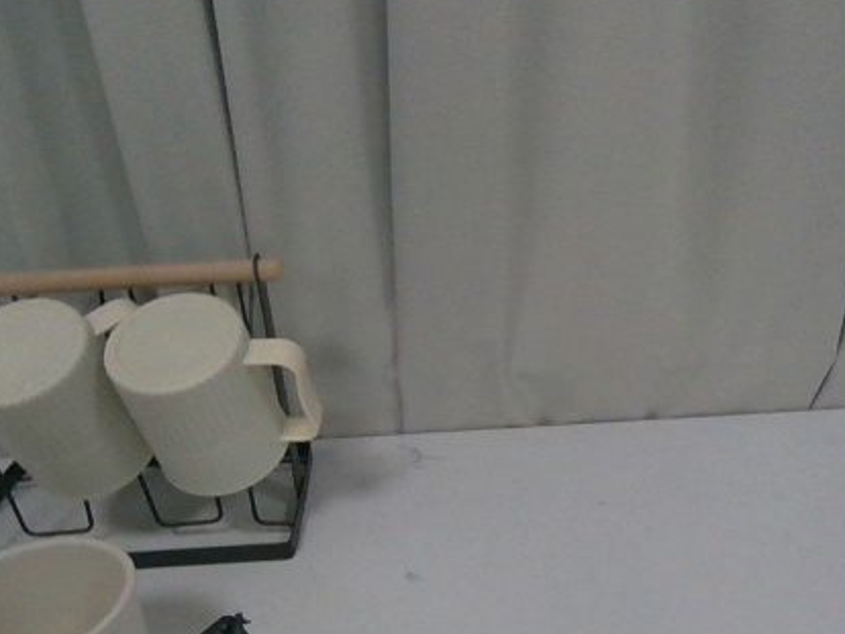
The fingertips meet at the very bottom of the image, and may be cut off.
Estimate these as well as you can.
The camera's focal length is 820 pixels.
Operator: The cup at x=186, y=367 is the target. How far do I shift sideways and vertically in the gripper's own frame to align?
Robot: 0.163 metres left; 0.112 metres down
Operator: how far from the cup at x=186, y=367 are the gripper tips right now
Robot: 0.369 metres
